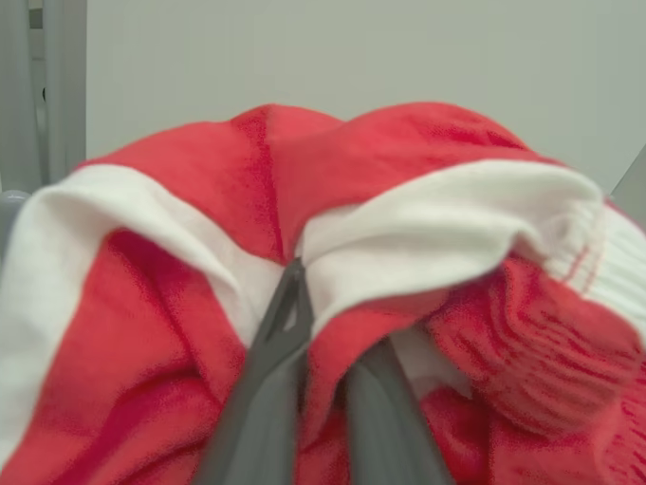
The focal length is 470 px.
Given pixel x=422, y=33 and pixel x=231, y=47, return the one farther from the camera. Pixel x=422, y=33
Given pixel x=333, y=59 and pixel x=94, y=32, return the one farther from the camera. Pixel x=333, y=59
Given pixel x=292, y=93 and pixel x=579, y=30, return the one farther from the camera. Pixel x=579, y=30
What's the spatial distance between pixel x=347, y=21 and pixel x=292, y=93? Approximately 9 cm
distance from camera to pixel x=347, y=21? Approximately 46 cm
Can you estimate how far pixel x=579, y=30 is from pixel x=94, y=32? Approximately 57 cm
